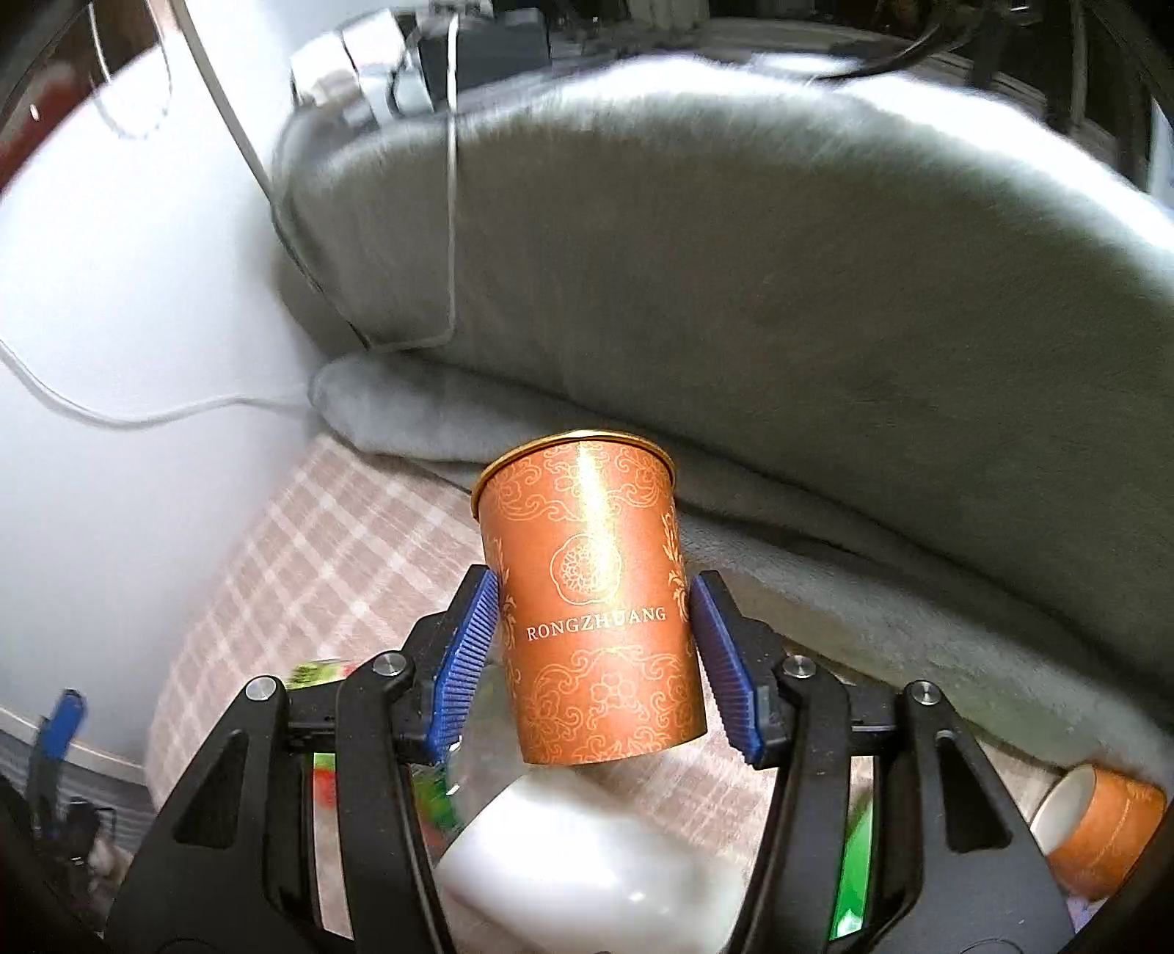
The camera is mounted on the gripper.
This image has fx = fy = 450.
Q: How much is the width of the orange paper cup? Give it in millimeters. Digits only.
A: 48
